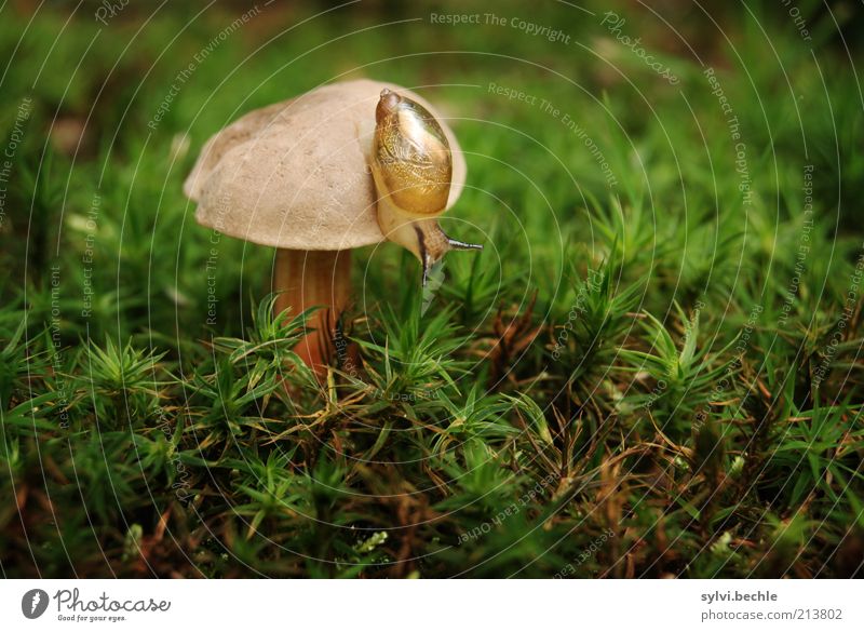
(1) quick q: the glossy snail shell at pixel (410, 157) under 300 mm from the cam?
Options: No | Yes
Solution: Yes
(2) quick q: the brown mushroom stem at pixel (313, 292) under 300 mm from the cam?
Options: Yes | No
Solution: Yes
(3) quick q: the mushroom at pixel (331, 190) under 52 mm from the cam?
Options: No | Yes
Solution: No
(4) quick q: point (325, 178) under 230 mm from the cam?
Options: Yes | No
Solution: Yes
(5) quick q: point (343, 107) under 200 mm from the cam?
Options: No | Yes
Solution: Yes
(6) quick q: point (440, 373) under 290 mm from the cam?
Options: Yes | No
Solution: Yes
